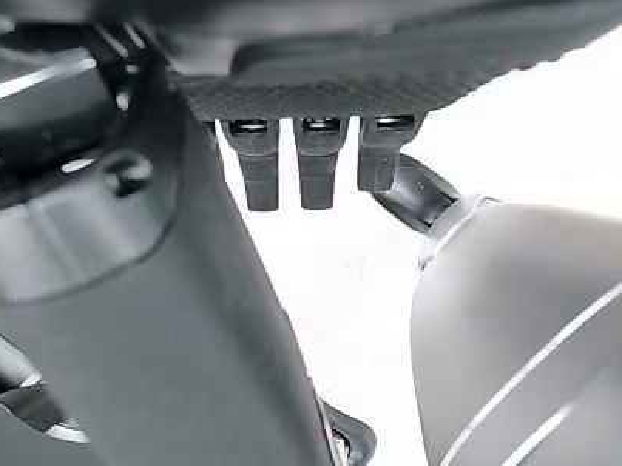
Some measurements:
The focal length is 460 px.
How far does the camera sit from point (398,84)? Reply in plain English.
The camera is 7.6cm from point (398,84).
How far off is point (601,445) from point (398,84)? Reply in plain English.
I get 6.3cm.
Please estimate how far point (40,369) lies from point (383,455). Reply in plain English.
About 63.4cm apart.
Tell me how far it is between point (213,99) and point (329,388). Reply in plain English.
About 57.5cm, straight-line.
